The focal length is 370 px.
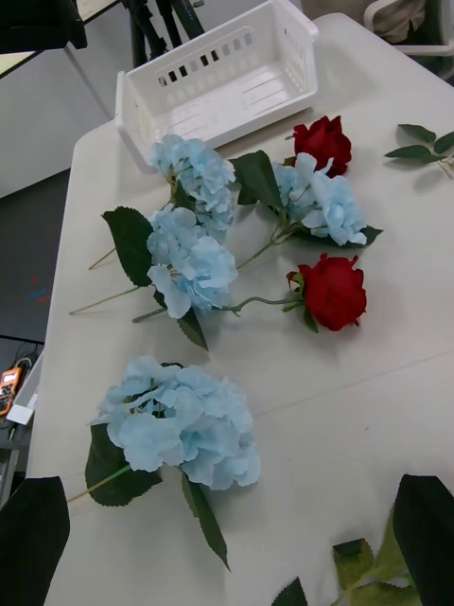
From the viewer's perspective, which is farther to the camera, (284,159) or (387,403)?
(284,159)

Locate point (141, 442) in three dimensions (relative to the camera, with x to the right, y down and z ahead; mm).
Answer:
(-63, 108, 289)

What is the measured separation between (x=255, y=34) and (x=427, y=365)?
756 mm

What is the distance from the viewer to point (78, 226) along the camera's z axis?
73.3 cm

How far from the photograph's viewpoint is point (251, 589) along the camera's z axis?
308mm

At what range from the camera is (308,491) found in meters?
0.33

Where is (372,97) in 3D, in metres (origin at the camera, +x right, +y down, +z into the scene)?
(0.258, -0.357, 0.633)

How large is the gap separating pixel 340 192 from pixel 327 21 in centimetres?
68.0

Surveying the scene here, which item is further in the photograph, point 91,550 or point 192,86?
point 192,86

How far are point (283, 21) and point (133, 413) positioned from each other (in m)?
0.77

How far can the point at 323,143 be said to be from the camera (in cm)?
51.4

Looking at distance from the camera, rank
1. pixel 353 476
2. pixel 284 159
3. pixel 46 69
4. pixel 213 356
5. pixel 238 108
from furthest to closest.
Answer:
pixel 46 69 → pixel 238 108 → pixel 284 159 → pixel 213 356 → pixel 353 476

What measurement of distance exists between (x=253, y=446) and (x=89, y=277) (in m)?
0.41

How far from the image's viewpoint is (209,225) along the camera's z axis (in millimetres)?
558

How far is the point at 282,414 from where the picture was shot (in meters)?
0.38

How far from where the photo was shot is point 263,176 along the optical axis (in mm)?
448

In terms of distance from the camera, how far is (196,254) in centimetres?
44.9

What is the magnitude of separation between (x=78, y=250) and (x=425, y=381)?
597 mm

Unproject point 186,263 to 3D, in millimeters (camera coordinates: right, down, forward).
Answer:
(-41, -47, 430)

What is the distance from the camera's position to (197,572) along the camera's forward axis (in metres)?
0.33

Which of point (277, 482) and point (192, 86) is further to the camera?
point (192, 86)

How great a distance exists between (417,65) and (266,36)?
319 mm

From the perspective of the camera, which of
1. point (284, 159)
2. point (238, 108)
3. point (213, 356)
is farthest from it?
point (238, 108)
